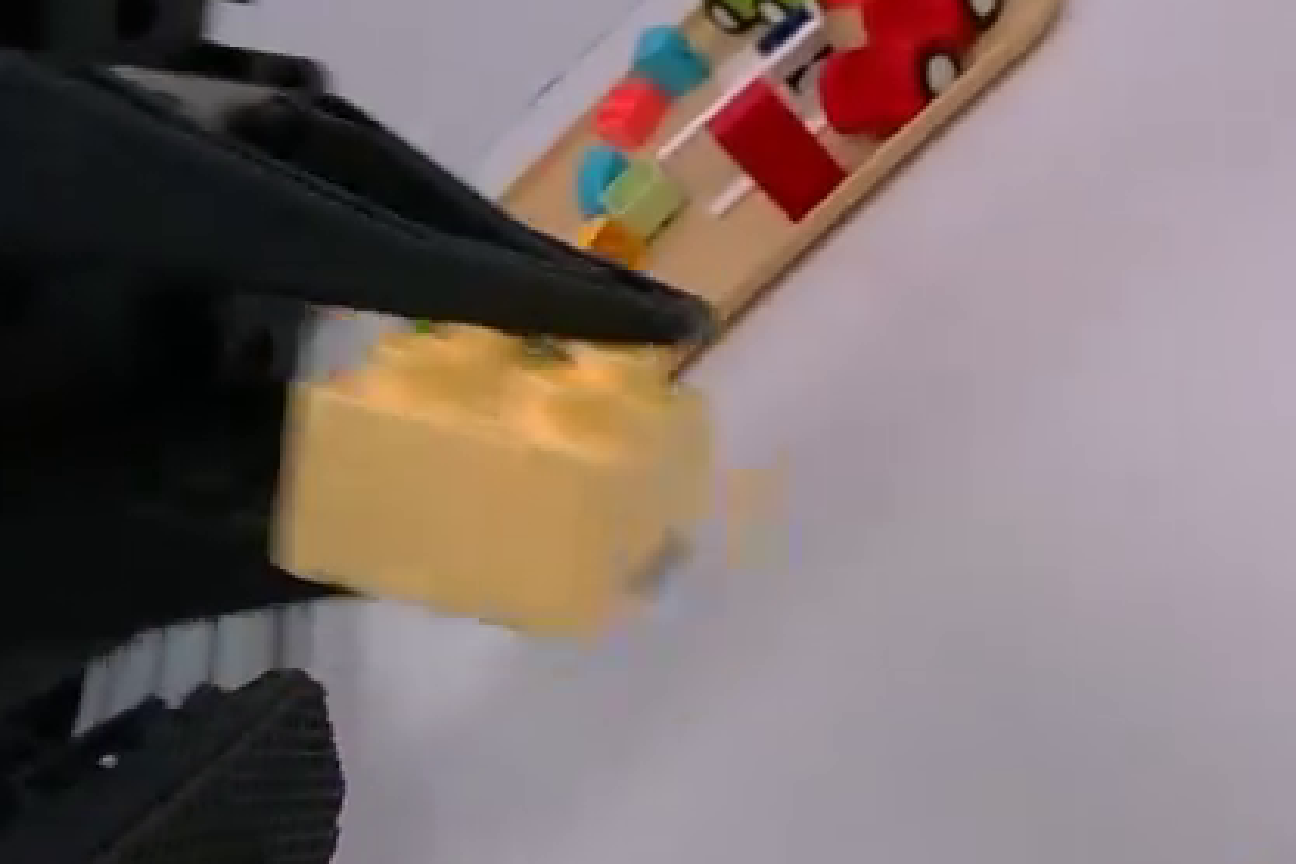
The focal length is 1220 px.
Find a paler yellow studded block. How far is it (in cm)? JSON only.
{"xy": [477, 473], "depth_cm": 11.7}
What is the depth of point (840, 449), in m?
0.432
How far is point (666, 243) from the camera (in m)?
0.595
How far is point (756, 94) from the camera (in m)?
0.490
